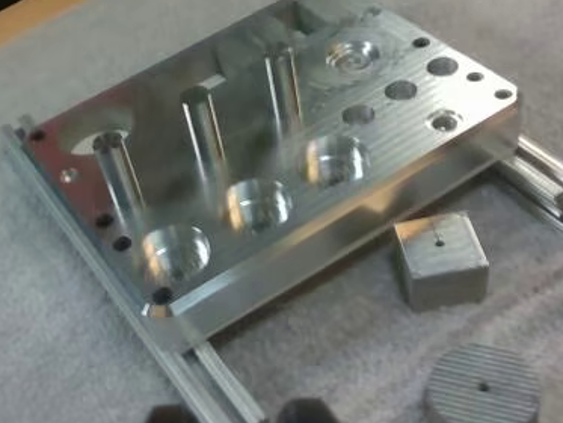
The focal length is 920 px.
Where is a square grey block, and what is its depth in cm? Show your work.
Position in the image: (439, 248)
Edge pixels: (435, 216), (450, 304)
Apparent size = √((450 − 435)² + (304 − 216)²) = 89 px
Physical size ≈ 4.8 cm
Depth = focal length × physical size / apparent size = 920 × 4.8 / 89 = 49.6 cm
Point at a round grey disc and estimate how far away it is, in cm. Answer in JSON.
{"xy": [483, 390], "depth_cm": 42.7}
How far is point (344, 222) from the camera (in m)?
0.491
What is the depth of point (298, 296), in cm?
51.8
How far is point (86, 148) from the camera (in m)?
0.588
